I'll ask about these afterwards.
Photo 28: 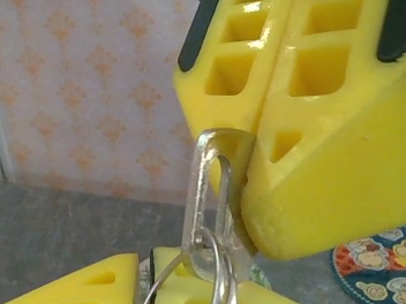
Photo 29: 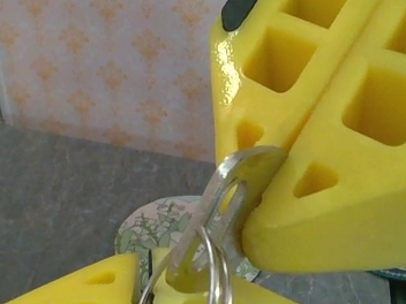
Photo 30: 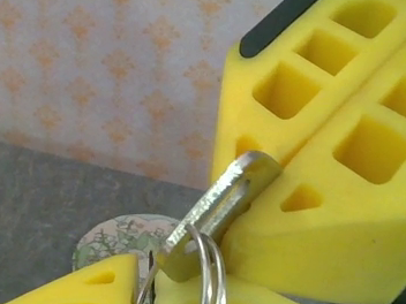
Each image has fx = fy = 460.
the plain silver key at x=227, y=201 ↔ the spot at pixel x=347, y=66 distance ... 4 cm
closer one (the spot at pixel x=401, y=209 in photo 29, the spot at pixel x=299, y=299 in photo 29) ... the spot at pixel x=401, y=209 in photo 29
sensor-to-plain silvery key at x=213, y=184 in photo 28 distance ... 8 cm
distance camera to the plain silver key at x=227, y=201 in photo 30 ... 7 cm
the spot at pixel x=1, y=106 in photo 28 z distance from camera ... 83 cm
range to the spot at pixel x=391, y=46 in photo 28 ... 8 cm
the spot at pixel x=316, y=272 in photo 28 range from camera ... 60 cm
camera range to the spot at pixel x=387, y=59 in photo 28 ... 8 cm
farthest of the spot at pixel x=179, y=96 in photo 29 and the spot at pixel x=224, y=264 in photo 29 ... the spot at pixel x=179, y=96 in photo 29
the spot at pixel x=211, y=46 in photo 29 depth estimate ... 8 cm
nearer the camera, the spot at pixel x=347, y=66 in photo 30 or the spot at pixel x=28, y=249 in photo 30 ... the spot at pixel x=347, y=66 in photo 30
